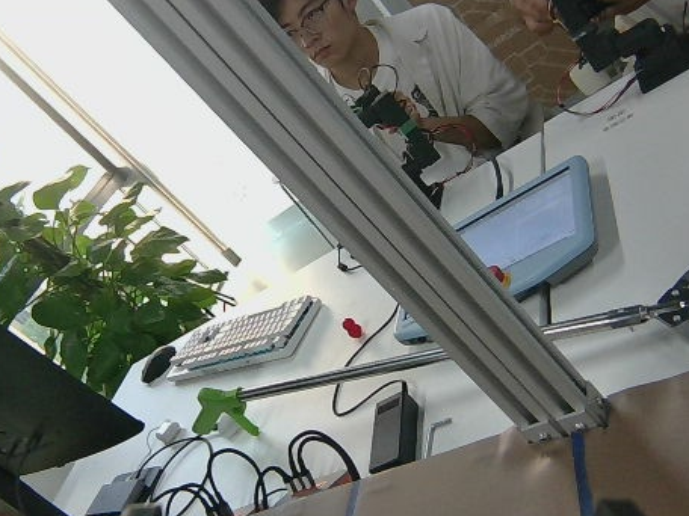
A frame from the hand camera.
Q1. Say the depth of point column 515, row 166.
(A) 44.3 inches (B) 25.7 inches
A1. A

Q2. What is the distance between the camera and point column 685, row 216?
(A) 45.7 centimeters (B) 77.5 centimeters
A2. B

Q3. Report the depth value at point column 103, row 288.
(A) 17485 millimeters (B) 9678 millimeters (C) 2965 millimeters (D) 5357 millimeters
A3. C

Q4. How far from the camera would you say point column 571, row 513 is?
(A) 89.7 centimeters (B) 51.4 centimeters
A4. B

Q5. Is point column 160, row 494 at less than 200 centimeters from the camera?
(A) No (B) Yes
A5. B

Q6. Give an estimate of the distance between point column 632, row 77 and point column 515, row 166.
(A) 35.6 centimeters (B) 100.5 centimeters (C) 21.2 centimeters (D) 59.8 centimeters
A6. C

